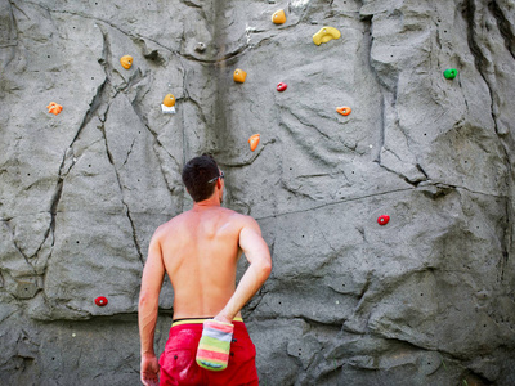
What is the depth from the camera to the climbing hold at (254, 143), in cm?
414.5
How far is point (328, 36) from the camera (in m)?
3.99
